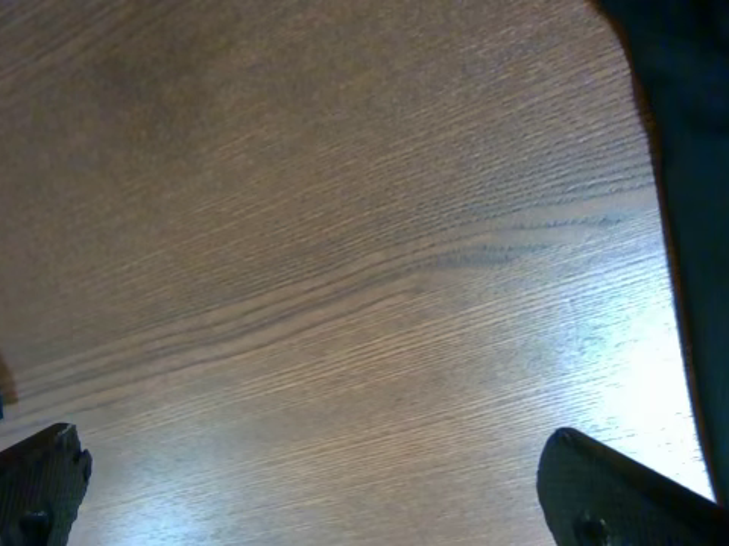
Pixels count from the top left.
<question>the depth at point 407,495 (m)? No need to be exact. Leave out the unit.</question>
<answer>0.29</answer>
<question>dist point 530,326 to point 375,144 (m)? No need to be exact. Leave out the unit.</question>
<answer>0.12</answer>
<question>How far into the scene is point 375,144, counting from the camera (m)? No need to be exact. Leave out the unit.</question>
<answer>0.24</answer>
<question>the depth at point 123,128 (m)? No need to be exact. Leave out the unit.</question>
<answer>0.24</answer>
